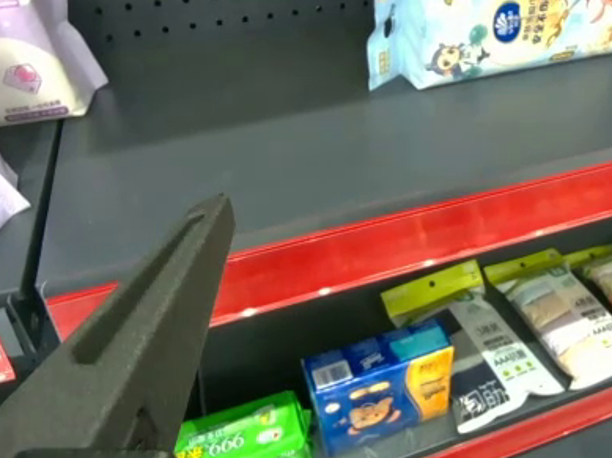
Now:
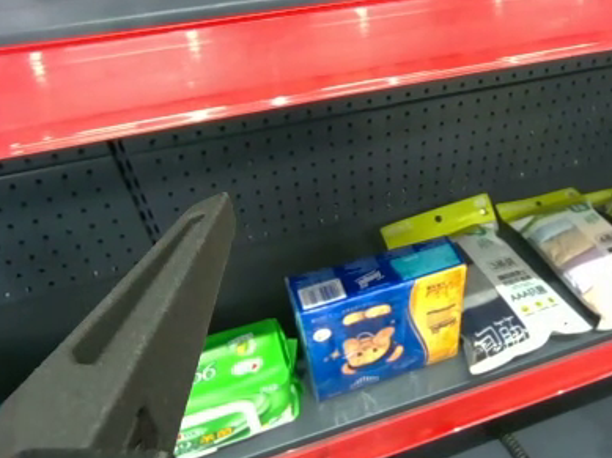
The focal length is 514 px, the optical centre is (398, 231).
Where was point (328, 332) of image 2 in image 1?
[337, 406]
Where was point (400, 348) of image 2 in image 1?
[398, 412]
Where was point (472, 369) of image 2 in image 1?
[459, 428]
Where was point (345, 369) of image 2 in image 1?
[351, 430]
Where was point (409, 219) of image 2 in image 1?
[407, 285]
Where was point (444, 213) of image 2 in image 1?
[437, 278]
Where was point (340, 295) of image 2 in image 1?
[347, 375]
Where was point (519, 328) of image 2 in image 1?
[501, 391]
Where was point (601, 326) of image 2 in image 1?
[573, 386]
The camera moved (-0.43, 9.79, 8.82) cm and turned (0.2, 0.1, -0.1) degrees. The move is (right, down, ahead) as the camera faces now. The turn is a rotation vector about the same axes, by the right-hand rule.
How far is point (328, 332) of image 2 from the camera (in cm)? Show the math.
Same point in image 1: (337, 406)
Lens distortion: small
With the camera's turn undone = (337, 406) rotated by (-0.2, -0.1, 0.1) degrees = (336, 408)
Disparity in y = 408 - 332 = 76 px
Pixels from centre = 408 - 231 = 177 px
Depth = (focal length * move down - pixels from centre * move ahead) / disparity = (514 * 9.79 - 177 * 8.82) / 76 = (5032.06 - 1561.14) / 76 = 3470.92 / 76 = 45.7 cm
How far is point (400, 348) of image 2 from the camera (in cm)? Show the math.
Same point in image 1: (398, 412)
Lens distortion: small
With the camera's turn undone = (398, 412) rotated by (-0.2, -0.1, 0.1) degrees = (397, 414)
Disparity in y = 414 - 348 = 66 px
Pixels from centre = 414 - 231 = 183 px
Depth = (focal length * move down - pixels from centre * move ahead) / disparity = (514 * 9.79 - 183 * 8.82) / 66 = (5032.06 - 1614.06) / 66 = 3418 / 66 = 51.8 cm
